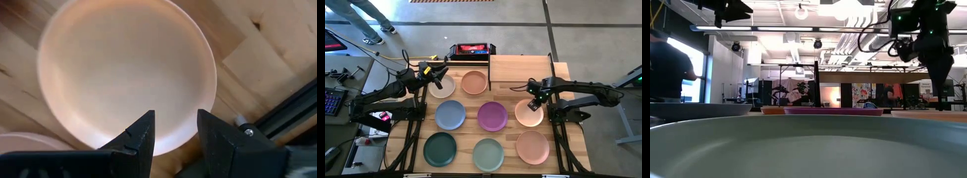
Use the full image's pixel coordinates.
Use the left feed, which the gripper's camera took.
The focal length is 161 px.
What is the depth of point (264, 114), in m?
0.198
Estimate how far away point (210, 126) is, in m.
0.082
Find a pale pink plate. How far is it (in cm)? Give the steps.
Pixel: (126, 74)
Endpoints: (38, 78), (216, 78)
Span in the image = 216 − 38 = 178 px
True span ≈ 20.9 cm
Depth = focal length × true span ÷ span in the image = 161 × 20.9 ÷ 178 = 18.9 cm
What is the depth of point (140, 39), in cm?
17.1
